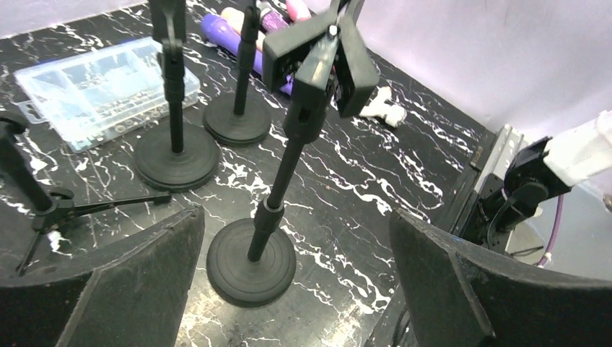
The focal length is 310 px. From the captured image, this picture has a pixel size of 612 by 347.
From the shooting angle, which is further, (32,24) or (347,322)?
(32,24)

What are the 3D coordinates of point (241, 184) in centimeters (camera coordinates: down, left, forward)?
(1.2, 8.5, 45.0)

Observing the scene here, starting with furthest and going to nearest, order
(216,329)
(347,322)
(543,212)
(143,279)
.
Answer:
(543,212) → (347,322) → (216,329) → (143,279)

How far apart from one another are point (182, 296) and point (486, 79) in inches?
30.21

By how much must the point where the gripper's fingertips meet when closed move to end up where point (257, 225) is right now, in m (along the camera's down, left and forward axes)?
(0.028, 0.038, 0.140)

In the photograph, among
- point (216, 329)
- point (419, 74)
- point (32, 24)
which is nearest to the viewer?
point (216, 329)

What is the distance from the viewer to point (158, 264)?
0.102 metres

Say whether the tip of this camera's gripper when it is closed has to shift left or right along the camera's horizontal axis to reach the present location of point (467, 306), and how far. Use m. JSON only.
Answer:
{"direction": "right", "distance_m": 0.046}

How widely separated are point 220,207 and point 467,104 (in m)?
0.622

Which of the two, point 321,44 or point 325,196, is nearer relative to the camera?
point 321,44

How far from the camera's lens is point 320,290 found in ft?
1.289

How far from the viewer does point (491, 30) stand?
2.055 ft

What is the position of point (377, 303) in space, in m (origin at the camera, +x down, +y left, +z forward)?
(0.164, -0.100, 0.403)

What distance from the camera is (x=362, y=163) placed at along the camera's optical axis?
21.11 inches

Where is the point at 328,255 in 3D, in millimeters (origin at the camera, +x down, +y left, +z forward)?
(107, -37, 423)

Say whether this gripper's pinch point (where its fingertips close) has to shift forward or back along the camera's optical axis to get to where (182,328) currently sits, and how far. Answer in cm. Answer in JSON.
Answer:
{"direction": "forward", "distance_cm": 18.2}

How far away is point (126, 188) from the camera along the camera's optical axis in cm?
40.3

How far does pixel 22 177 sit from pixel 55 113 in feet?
0.518

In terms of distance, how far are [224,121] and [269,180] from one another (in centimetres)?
11.8

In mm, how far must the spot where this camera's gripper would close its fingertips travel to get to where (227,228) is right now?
265

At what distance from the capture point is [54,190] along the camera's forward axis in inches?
13.32

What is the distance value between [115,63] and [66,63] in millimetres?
67

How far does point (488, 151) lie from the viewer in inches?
25.69

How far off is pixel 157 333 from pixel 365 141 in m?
0.510

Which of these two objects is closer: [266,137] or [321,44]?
[321,44]

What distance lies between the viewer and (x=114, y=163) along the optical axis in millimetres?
419

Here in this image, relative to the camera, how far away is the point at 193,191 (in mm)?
425
